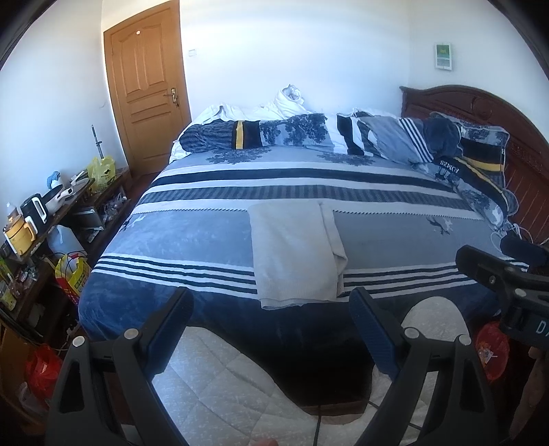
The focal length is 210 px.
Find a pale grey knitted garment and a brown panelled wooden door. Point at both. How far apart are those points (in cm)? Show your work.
Pale grey knitted garment: at (294, 253), depth ~ 50.7 cm
Brown panelled wooden door: at (147, 85), depth ~ 157.5 cm
Difference in the image plane ~ 212.2 cm
Depth difference = 157.5 - 50.7 = 106.8 cm
Straight-line distance = sqrt(difference in the image plane**2 + depth difference**2) = sqrt(212.2**2 + 106.8**2) = 237.6 cm
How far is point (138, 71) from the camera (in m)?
1.44
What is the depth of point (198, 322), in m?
0.41
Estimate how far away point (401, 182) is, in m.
0.85
